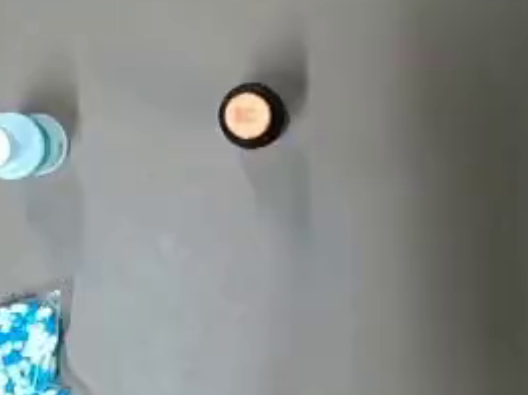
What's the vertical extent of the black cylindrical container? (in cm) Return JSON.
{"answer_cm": 9}
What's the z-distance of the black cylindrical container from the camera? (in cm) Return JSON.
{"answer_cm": 51}
